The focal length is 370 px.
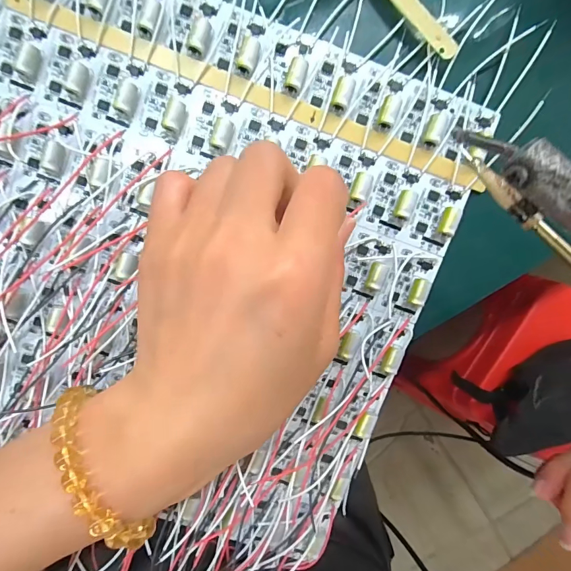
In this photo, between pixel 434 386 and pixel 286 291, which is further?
pixel 434 386

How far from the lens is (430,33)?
6.96 inches

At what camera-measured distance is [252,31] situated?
0.174 metres

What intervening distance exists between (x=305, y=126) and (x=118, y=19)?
0.095 m

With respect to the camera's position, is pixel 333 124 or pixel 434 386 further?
pixel 434 386

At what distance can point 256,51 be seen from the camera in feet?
0.552

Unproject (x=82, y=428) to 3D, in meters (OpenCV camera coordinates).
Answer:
(-0.073, 0.052, 0.126)

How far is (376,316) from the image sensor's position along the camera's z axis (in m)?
0.186

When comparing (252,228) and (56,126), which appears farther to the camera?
(56,126)

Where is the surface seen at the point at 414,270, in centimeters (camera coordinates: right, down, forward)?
(6.2, -0.7, 18.7)

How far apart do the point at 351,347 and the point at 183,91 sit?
14.2cm

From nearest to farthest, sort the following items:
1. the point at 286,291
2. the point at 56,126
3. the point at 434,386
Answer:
the point at 286,291 < the point at 56,126 < the point at 434,386

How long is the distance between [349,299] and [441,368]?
1.932 ft

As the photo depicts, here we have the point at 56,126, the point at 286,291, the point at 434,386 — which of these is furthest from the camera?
the point at 434,386

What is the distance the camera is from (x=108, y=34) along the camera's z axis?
16.6 cm

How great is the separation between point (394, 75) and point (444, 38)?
0.078 feet

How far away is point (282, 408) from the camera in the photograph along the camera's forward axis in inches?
4.90

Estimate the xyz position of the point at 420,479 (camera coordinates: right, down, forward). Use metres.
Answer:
(0.354, 0.514, 0.977)

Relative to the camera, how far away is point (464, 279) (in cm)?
19.2

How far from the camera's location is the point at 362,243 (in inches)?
7.23

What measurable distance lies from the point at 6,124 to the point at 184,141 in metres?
0.080

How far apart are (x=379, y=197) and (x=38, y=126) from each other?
0.161 metres

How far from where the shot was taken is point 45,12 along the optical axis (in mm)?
164
